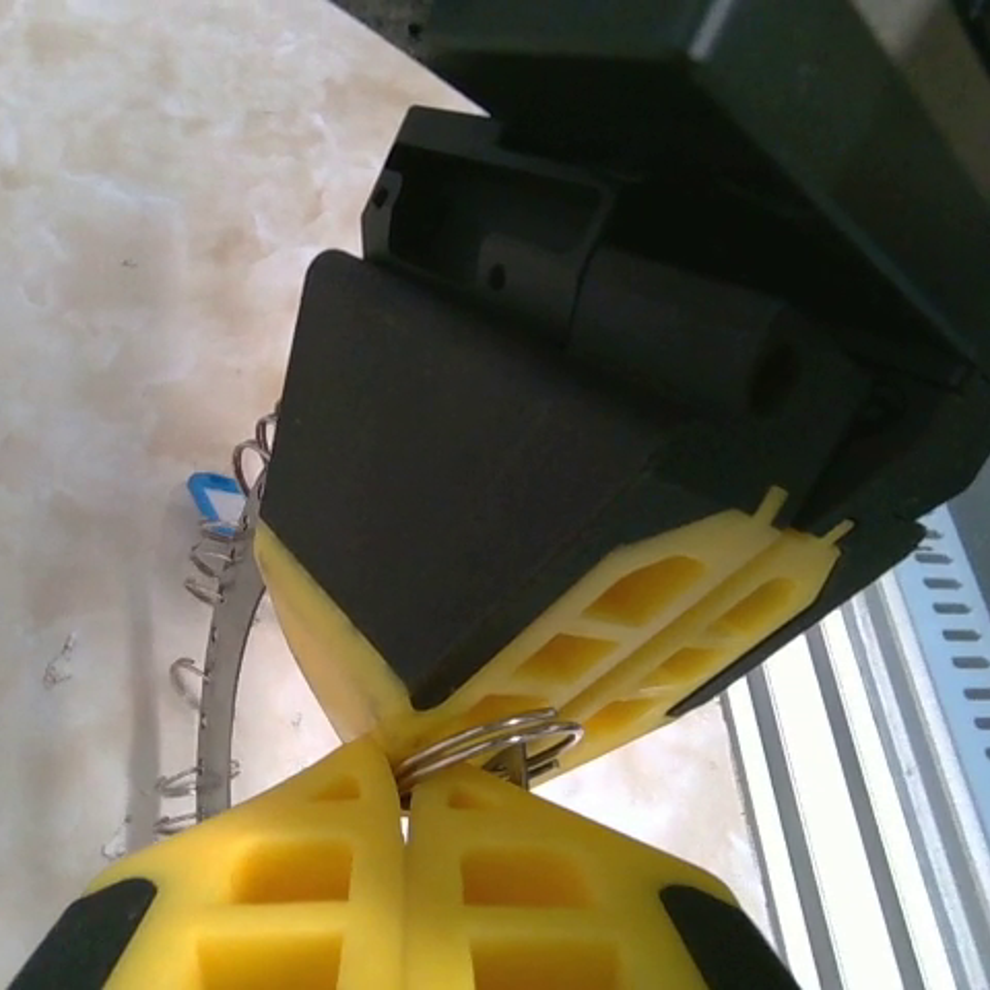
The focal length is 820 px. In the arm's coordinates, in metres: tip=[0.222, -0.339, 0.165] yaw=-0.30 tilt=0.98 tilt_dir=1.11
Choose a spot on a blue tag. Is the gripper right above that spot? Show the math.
Blue tag: at (209, 491)
Going straight down, the gripper lands at: (279, 886)
Gap right in the picture ≈ -0.034 m
Gap up in the picture ≈ 0.115 m
Picture right, in the arm's axes = (cos(yaw), sin(yaw)) = (cos(-0.30), sin(-0.30)) = (0.955, -0.296)
Picture up, in the arm's axes = (-sin(yaw), cos(yaw)) = (0.296, 0.955)
Move = gap right × picture right + gap up × picture up = -0.034 × (0.955, -0.296) + 0.115 × (0.296, 0.955) = (0.002, 0.120) m
Goal = tip + move = (0.222, -0.339) + (0.002, 0.120) = (0.224, -0.219) m
Length of the move = √(0.002² + 0.120²) = 0.120 m
Lined up (within 0.02 m)? 0.120 ≥ 0.02, so no
